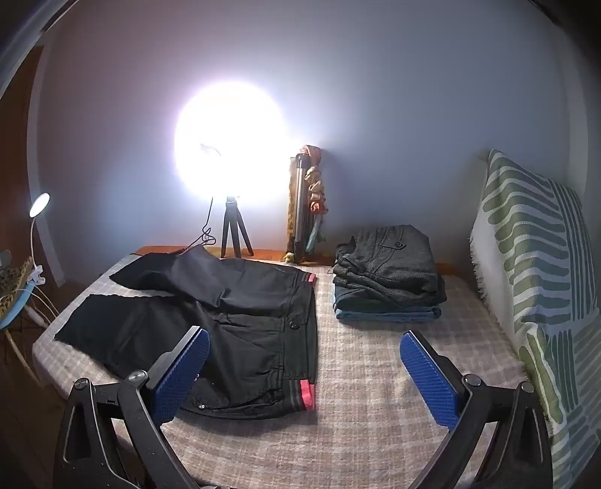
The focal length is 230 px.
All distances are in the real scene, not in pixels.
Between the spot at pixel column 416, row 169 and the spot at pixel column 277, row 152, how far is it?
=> 38.8 cm
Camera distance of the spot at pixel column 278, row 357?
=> 35.4 cm
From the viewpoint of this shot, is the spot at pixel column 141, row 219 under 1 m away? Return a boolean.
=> true
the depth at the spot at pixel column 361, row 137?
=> 54.5 cm
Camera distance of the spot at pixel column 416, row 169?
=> 56.3 cm
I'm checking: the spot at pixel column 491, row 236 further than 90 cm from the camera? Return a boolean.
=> false
